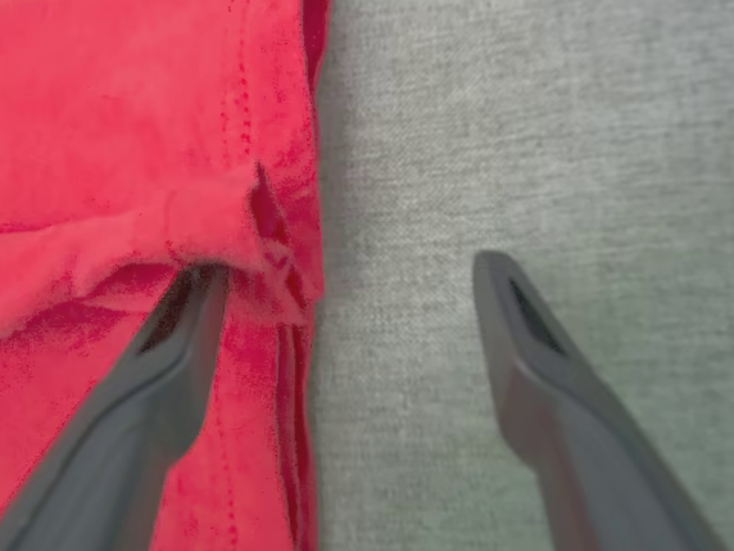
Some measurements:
The point at x=548, y=96 has a depth from the camera of 12.1cm.
The point at x=720, y=460 is at a depth of 11.1cm.
The depth of the point at x=218, y=515 is 12.7cm.
The z-distance from the camera to the point at x=497, y=493 is 12.0cm.
In this image, the depth of the point at x=548, y=391 is roughly 8.0cm.
Measured point to point, the point at x=548, y=391 and the point at x=218, y=515 are 7.8cm apart.
The range from the camera to the point at x=397, y=95 is 12.8cm.
